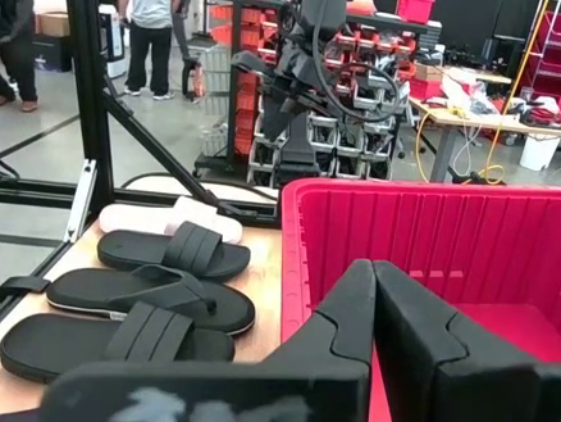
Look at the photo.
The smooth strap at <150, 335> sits 434 millimetres from the gripper's fingertips.
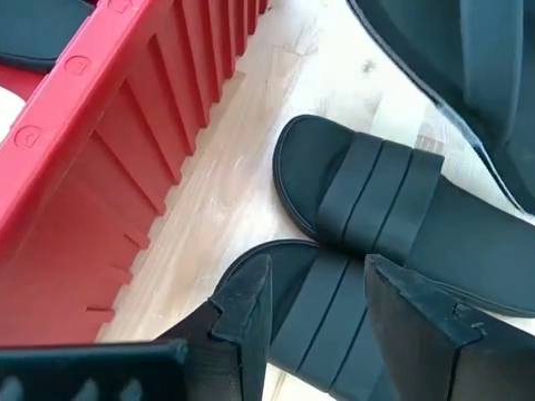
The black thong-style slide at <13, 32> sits 380 millimetres from the gripper's fingertips.
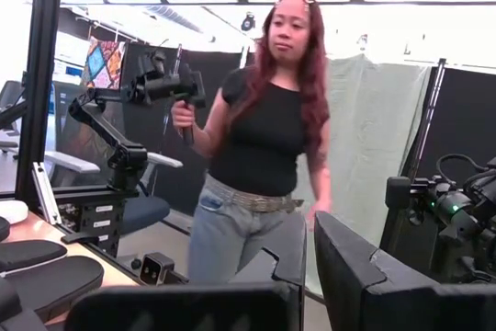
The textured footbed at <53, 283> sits 437 millimetres from the gripper's fingertips.
